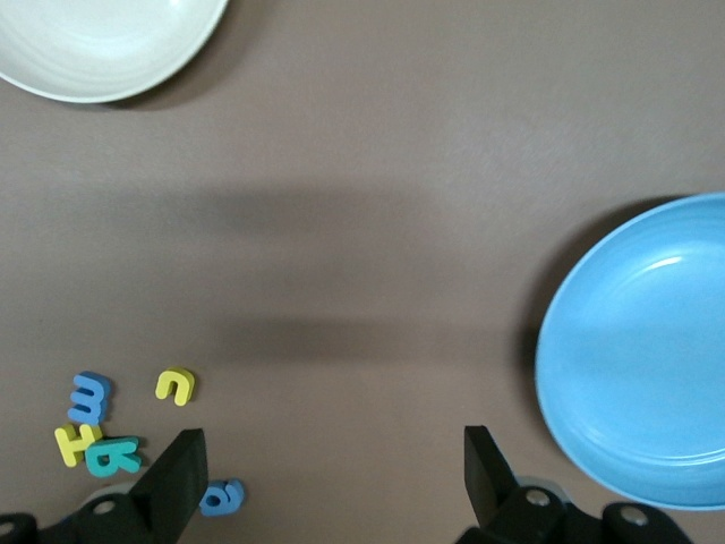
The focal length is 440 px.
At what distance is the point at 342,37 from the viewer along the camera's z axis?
0.264 metres

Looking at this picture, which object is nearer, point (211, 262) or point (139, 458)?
point (211, 262)

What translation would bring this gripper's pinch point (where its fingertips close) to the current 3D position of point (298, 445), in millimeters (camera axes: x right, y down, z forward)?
(-37, 65, 152)

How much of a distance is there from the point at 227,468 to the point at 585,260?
0.285 metres

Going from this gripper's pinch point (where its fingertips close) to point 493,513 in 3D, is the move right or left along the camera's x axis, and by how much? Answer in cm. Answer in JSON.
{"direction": "right", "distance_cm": 4.4}

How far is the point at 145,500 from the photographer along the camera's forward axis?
112mm

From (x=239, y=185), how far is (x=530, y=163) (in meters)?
0.184

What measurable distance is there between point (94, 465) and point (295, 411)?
0.507 ft

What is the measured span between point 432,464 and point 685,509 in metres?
0.157

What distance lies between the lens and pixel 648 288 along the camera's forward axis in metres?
0.271

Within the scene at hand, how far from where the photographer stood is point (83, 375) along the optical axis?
0.313m

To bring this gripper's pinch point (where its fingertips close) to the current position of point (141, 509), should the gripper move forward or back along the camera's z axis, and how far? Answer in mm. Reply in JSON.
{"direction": "back", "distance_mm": 54}

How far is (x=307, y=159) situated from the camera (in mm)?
278

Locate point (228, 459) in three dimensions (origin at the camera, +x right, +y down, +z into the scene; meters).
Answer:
(-0.101, 0.138, 0.323)

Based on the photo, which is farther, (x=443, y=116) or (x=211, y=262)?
(x=211, y=262)

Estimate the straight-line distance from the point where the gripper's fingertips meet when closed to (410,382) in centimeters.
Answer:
14.3

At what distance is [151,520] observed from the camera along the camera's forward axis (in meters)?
0.111

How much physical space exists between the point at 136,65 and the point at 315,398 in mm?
245

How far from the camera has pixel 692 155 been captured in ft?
0.851

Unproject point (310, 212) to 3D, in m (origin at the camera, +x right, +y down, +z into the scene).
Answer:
(-0.035, -0.040, 0.284)

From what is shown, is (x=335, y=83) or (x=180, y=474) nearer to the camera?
(x=180, y=474)

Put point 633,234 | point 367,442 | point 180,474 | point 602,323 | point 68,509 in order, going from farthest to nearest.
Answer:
point 68,509 → point 367,442 → point 602,323 → point 633,234 → point 180,474

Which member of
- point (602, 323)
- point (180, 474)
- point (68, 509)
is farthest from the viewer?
point (68, 509)

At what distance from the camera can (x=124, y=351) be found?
0.314 m

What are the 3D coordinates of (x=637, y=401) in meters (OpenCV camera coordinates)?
(0.178, 0.084, 0.285)

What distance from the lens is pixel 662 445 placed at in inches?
11.29

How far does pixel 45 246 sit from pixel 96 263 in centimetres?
3.8
